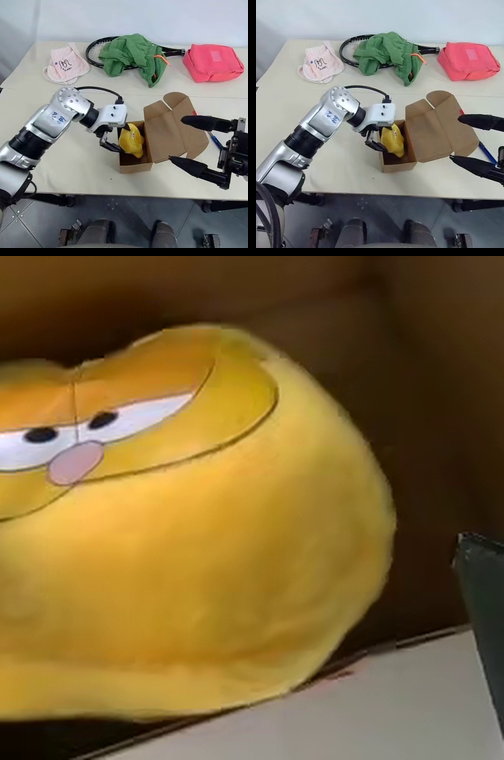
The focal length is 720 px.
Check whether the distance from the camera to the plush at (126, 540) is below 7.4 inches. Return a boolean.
True
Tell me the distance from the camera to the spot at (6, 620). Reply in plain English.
Close to 4.0 inches.
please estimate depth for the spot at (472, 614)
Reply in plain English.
It's roughly 4.1 inches from the lens.
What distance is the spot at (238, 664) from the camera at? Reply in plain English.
The camera is 4.3 inches from the spot at (238, 664).
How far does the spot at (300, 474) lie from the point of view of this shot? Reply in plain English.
Approximately 4.5 inches.
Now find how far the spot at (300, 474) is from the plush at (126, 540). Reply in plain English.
I'd say 1.1 inches.
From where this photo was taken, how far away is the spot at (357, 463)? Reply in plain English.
I'd estimate 4.8 inches.
